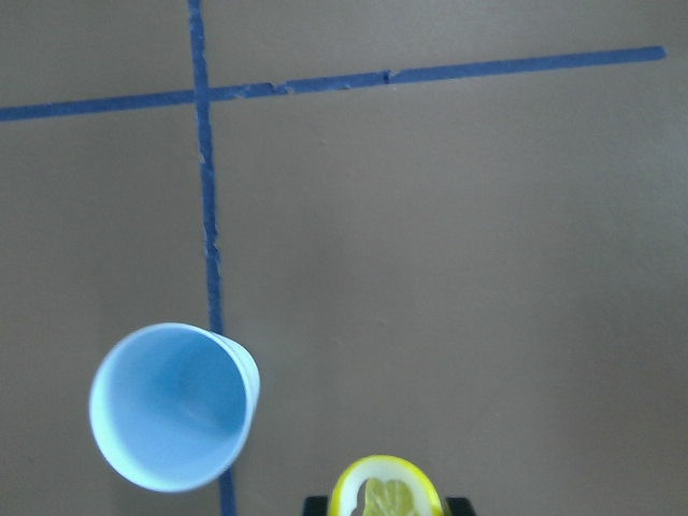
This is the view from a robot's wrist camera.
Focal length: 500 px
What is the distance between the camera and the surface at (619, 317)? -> roughly 329 mm
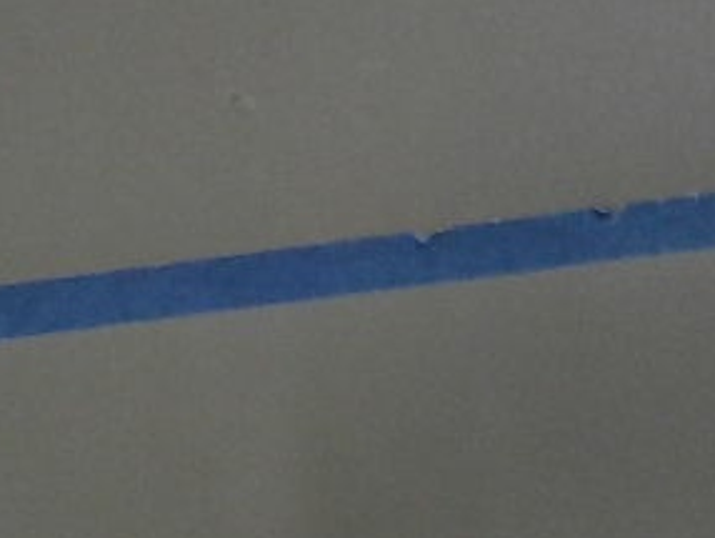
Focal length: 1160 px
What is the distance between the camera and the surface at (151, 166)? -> roughly 207 mm
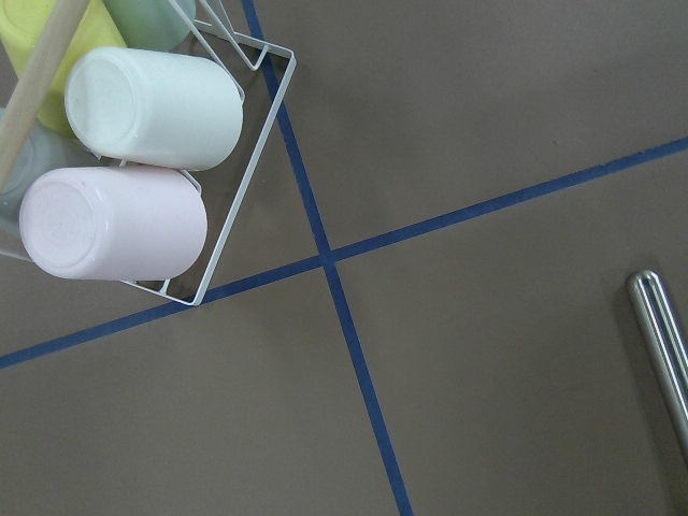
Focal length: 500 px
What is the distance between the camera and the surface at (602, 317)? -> roughly 385 mm
